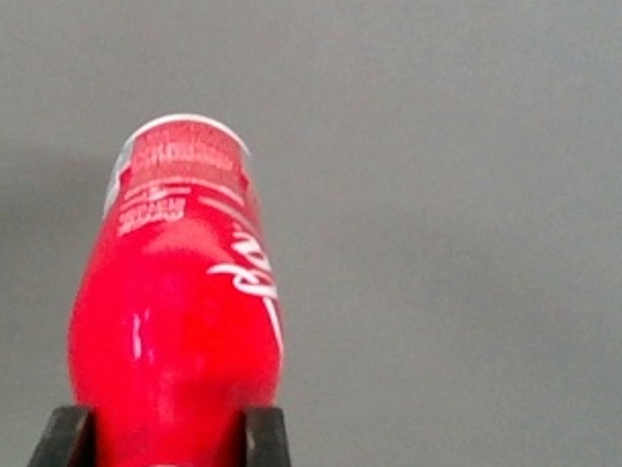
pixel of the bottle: (x=174, y=315)
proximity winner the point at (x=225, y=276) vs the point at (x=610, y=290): point at (x=225, y=276)
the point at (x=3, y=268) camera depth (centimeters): 48.4
